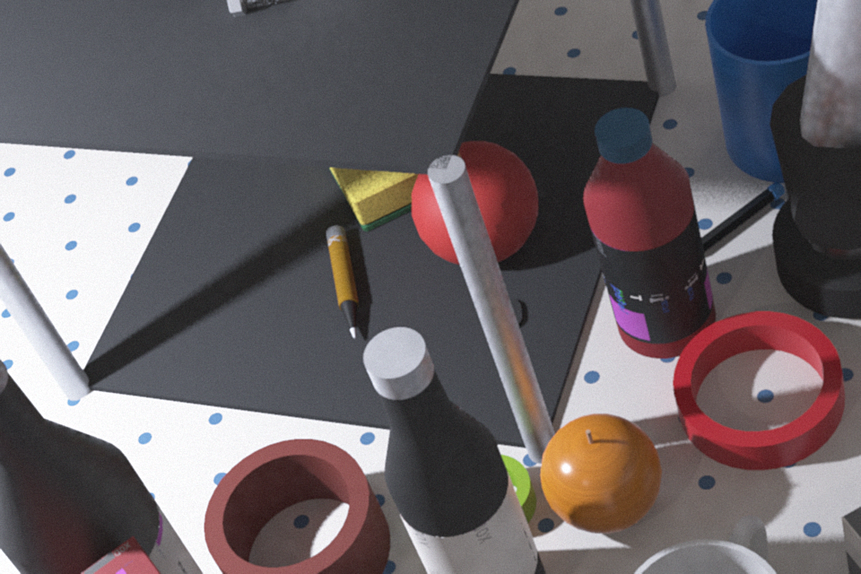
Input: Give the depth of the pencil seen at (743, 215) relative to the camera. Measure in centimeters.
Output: 113.6 centimeters.
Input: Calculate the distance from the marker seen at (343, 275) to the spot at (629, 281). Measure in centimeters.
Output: I'd say 21.8 centimeters.
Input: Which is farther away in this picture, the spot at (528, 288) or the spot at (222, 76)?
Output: It would be the spot at (528, 288).
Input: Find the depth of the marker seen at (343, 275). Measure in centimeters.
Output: Close to 117.4 centimeters.
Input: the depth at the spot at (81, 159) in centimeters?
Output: That's 134.0 centimeters.
